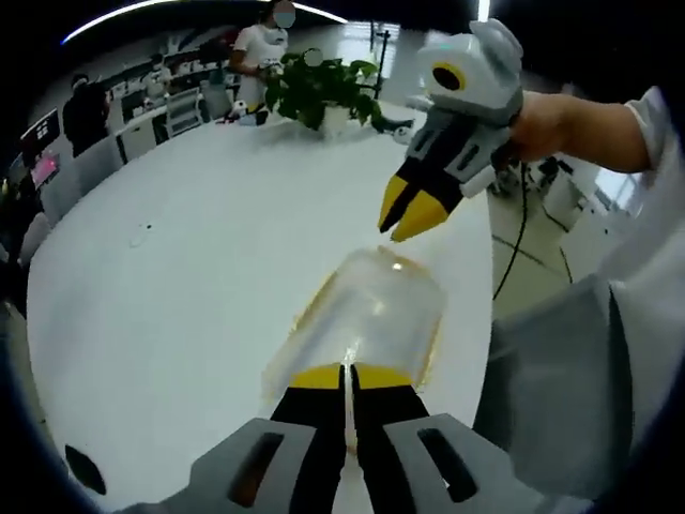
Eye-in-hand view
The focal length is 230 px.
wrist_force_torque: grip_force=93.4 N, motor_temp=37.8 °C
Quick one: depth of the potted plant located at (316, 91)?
About 19.3 in.

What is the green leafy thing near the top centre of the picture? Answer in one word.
Plant

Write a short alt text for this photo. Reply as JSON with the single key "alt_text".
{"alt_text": "Wide-angle view from a gripper over a white table in an office, with a second yellow-tipped gripper held by a hand on the right and a leafy plant at the far end."}

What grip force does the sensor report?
The sensor reports a grip force of 93.4 N.

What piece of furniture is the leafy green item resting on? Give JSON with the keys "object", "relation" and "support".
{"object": "plant", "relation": "on", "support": "table"}

